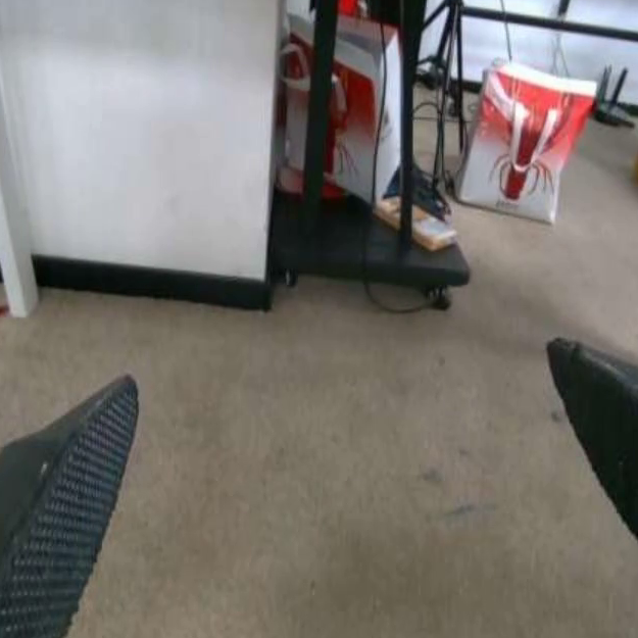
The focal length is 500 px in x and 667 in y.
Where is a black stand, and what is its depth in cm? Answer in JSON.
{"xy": [337, 240], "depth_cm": 104.5}
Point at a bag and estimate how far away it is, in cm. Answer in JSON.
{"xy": [534, 112], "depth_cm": 136.6}
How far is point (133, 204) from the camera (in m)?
0.89
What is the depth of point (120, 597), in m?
0.54
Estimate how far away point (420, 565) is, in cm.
61.5
